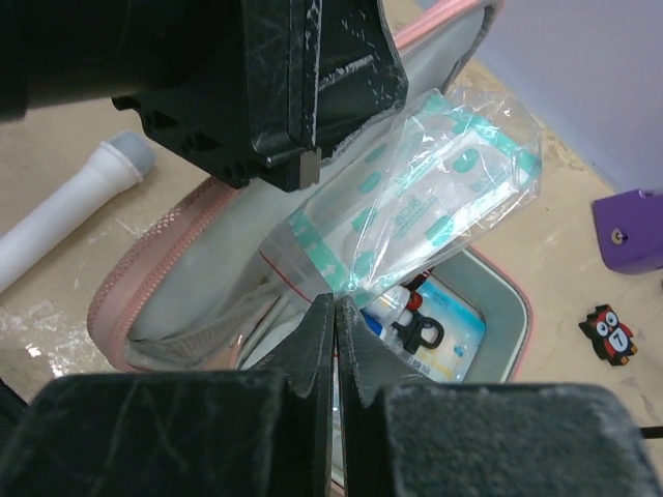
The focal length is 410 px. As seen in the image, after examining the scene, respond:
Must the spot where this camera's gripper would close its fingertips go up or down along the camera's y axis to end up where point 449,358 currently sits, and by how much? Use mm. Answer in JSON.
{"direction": "down", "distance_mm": 95}

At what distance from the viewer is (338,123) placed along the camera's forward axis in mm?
136

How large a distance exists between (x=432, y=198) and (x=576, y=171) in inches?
22.41

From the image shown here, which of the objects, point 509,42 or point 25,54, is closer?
point 25,54

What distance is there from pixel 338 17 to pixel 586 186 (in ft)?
2.048

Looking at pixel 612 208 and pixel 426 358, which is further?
pixel 612 208

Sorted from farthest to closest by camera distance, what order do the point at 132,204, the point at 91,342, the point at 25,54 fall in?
the point at 132,204, the point at 91,342, the point at 25,54

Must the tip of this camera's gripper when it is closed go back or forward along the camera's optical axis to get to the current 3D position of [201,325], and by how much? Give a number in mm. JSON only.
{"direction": "forward", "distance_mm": 32}

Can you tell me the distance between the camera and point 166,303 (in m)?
0.140

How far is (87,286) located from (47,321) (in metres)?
0.044

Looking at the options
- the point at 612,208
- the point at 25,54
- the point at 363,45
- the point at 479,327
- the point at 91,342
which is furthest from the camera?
the point at 612,208

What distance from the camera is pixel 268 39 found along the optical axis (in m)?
0.076

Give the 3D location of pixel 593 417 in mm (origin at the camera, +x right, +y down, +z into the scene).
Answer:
(20, 13, 32)

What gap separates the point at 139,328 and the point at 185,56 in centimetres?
9.5

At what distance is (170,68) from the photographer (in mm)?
82

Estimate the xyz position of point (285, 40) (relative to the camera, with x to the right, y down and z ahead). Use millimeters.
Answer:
(-11, -45, 85)

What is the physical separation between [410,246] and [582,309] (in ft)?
1.590

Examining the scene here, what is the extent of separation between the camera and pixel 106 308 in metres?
0.121

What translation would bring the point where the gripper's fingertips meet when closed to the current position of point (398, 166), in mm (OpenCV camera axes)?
(25, -54, 18)

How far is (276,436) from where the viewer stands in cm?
3.8

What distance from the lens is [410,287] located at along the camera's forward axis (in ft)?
1.431

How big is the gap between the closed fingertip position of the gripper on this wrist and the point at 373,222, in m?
0.039

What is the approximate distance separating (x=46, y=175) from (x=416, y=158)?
40.0cm

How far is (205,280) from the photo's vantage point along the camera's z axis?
14.9cm

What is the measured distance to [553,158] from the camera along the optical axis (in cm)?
61.1

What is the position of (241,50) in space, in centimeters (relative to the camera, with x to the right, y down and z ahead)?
(-1.8, -3.8, 7.4)

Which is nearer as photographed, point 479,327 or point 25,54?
point 25,54
